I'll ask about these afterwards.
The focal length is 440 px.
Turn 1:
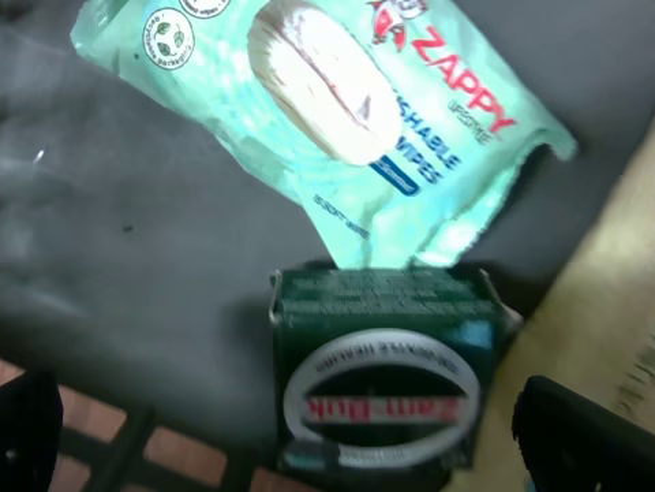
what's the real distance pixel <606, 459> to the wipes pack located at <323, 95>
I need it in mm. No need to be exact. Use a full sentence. The segment joining pixel <606, 459> and the wipes pack located at <323, 95> has a length of 93 millimeters.
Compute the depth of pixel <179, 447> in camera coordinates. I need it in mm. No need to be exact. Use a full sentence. In camera coordinates, pixel <179, 447> has a depth of 140 millimeters.
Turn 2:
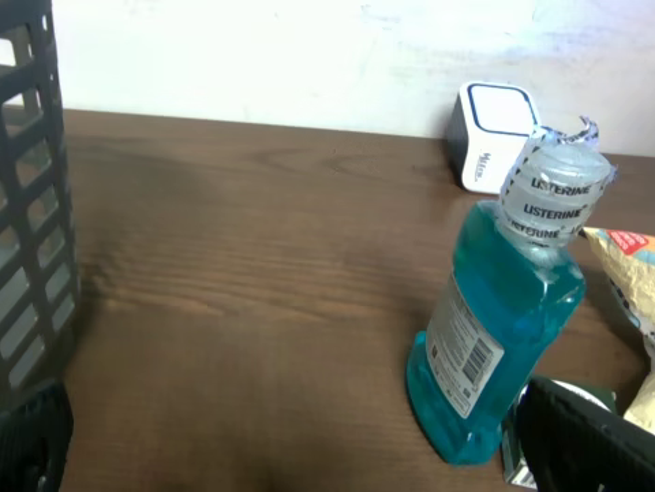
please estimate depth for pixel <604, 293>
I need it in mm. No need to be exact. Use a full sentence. The picture puts pixel <604, 293> at a depth of 392 millimeters.
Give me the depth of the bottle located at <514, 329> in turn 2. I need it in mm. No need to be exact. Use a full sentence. Seen from the camera, the bottle located at <514, 329> in turn 2 lies at a depth of 192 millimeters.
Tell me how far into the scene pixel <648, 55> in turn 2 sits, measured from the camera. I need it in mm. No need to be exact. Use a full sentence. The depth of pixel <648, 55> in turn 2 is 567 millimeters.
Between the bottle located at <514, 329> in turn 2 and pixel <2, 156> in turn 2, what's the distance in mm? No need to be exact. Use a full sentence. The segment joining the bottle located at <514, 329> in turn 2 and pixel <2, 156> in turn 2 has a length of 217 millimeters.
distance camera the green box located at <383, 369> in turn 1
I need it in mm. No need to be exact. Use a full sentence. The scene depth at the green box located at <383, 369> in turn 1 is 119 millimeters.
